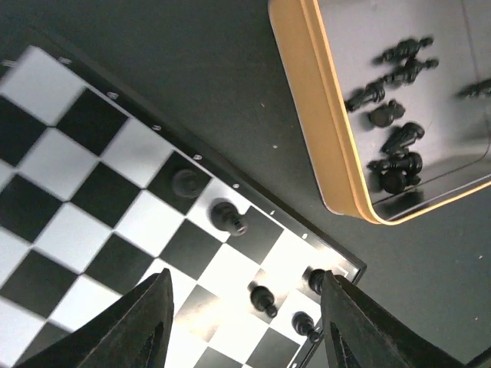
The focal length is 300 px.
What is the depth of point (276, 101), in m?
0.226
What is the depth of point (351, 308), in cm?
6.9
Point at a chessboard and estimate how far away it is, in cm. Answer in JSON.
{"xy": [96, 218], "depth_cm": 18.1}
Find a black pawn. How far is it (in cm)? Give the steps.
Location: (261, 297)
Edge pixels: (257, 310), (272, 294)
Span in pixels = √((272 − 257)² + (310 − 294)²) = 22 px
Actual span ≈ 1.4 cm
Distance = focal length × actual span ÷ span in pixels = 300 × 1.4 ÷ 22 = 19.1 cm
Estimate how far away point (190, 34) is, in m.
0.207
